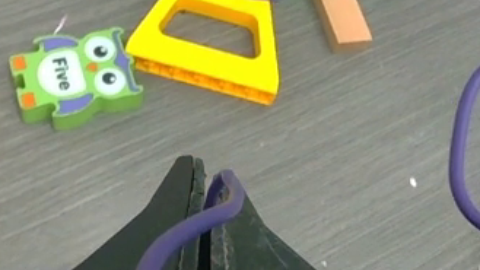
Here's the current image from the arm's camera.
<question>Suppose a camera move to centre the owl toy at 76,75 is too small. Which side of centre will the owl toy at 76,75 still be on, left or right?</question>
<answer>left</answer>
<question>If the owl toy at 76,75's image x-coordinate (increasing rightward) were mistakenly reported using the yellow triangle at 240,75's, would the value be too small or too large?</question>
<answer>too large</answer>
